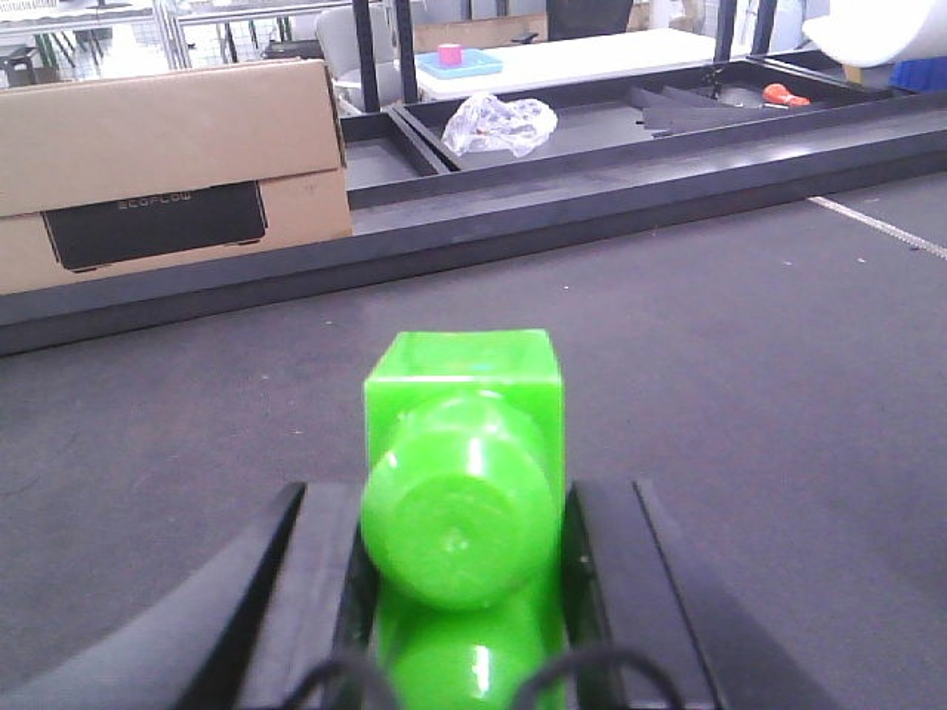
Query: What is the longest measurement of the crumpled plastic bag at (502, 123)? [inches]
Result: It measures roughly 11.0 inches.
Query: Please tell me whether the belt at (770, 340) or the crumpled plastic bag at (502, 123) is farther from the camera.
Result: Looks like the crumpled plastic bag.
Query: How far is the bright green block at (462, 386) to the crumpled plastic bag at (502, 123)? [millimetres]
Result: 1812 millimetres
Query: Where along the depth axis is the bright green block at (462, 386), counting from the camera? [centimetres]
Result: Somewhere near 10.8 centimetres.
